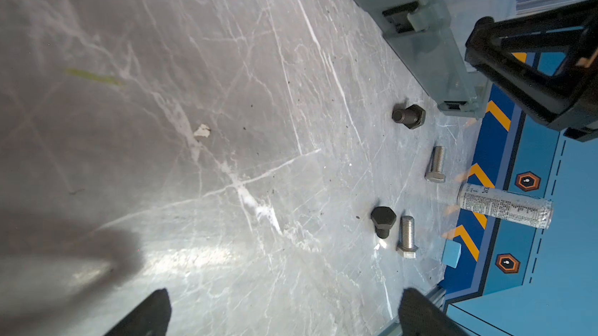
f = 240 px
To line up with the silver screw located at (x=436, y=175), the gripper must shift right.
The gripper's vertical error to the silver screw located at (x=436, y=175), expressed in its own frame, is 0.081 metres down.
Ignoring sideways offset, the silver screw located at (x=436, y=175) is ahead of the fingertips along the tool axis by 0.244 metres.
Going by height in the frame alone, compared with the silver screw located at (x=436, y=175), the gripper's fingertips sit lower.
